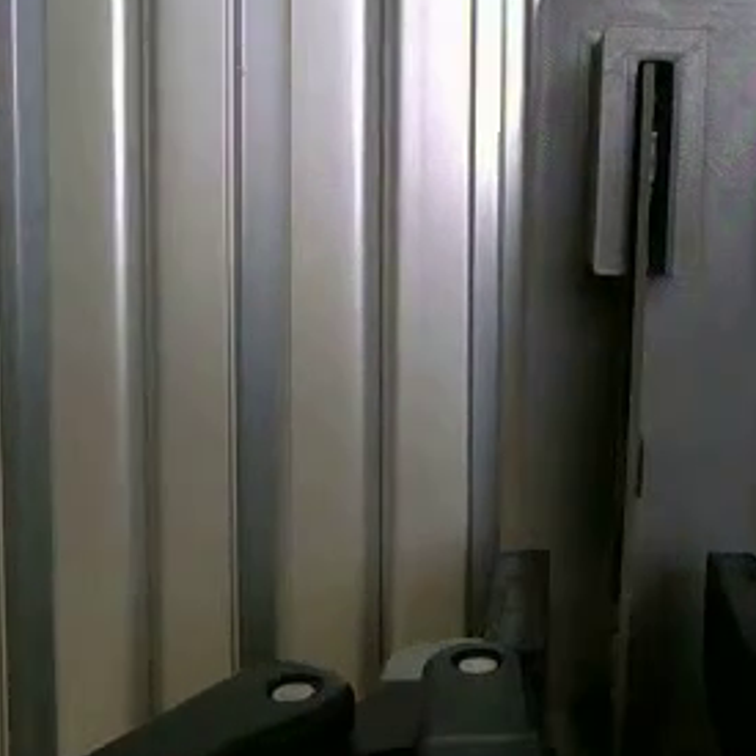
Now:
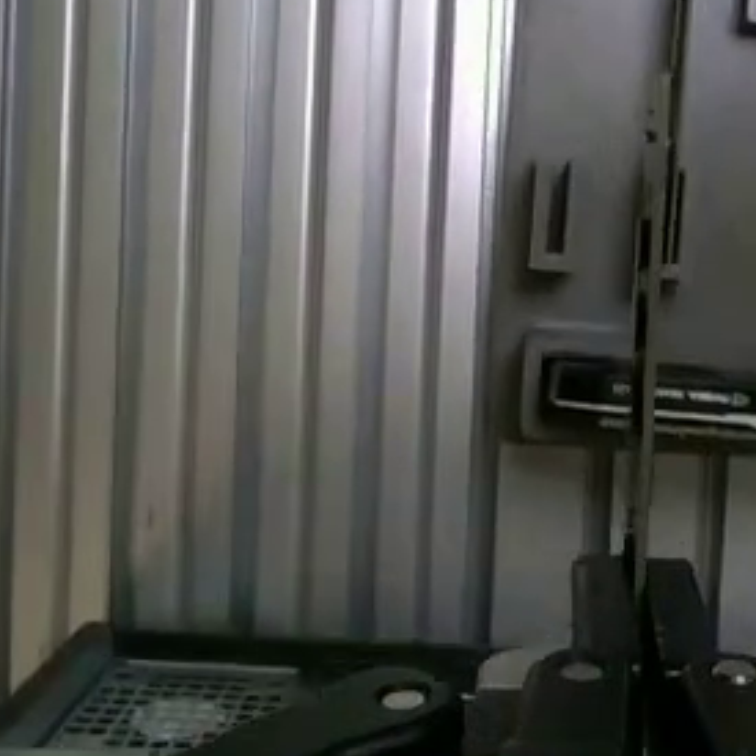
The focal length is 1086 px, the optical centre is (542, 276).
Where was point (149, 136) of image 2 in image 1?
out of view
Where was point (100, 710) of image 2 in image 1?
out of view
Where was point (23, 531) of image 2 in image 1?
out of view
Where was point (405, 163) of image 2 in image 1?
hidden
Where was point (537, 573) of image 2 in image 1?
out of view
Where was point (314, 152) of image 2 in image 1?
[136, 682]
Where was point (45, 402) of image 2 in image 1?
out of view
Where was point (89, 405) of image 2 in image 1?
out of view
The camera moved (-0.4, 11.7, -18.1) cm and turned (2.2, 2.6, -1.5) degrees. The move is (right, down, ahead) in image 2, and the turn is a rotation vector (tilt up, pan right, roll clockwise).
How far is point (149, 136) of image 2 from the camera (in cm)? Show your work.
Same point in image 1: out of view, so can't triangulate
Depth ≈ 35.7 cm
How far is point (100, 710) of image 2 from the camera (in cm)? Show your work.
Same point in image 1: out of view, so can't triangulate
Depth ≈ 31.9 cm
